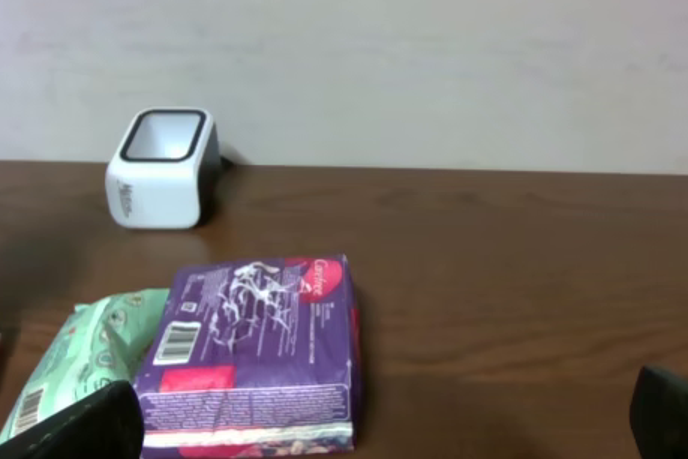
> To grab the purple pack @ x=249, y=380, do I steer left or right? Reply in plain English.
To center on the purple pack @ x=249, y=380, the arm must translate left.
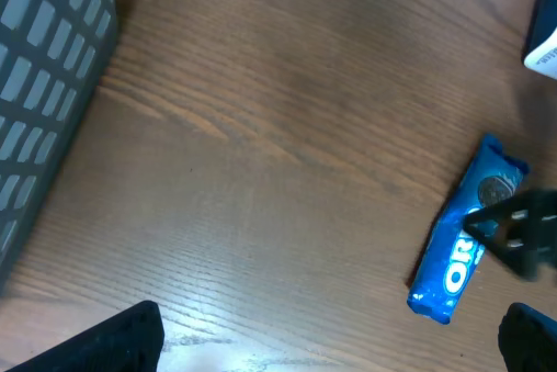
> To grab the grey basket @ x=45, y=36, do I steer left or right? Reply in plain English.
To center on the grey basket @ x=45, y=36, the arm must translate left.
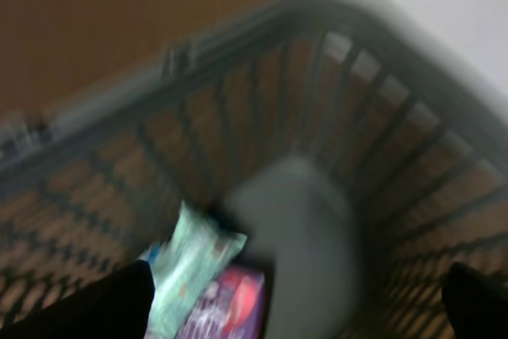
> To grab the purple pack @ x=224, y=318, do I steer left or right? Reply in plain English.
To center on the purple pack @ x=224, y=318, the arm must translate left.
